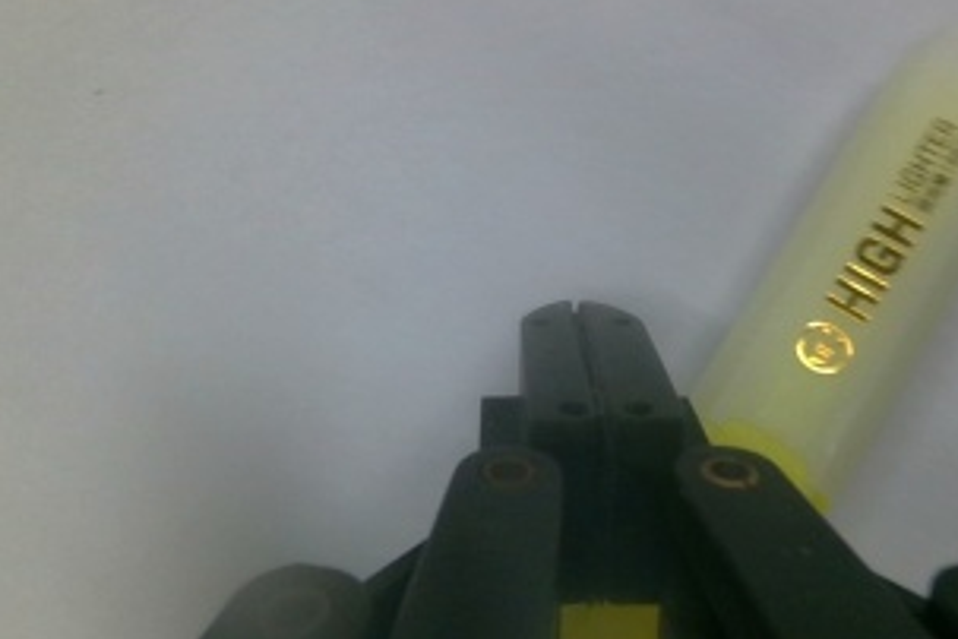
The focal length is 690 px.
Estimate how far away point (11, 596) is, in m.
0.11
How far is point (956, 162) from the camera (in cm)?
11.4
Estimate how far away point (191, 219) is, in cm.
12.8
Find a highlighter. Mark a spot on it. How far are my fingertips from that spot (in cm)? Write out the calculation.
Where the fingertips would meet: at (568, 355), depth ≈ 11.2 cm
Highlighter: at (801, 378), depth ≈ 10.7 cm
Forward = object depth − fingertip depth = 10.7 − 11.2 = -0.5 cm
Right of the fingertips ≈ 3.6 cm
Down from the fingertips ≈ 0.3 cm
Total distance = √(forward² + right² + down²) = √((-0.5)² + 3.6² + 0.3²) = 3.6 cm
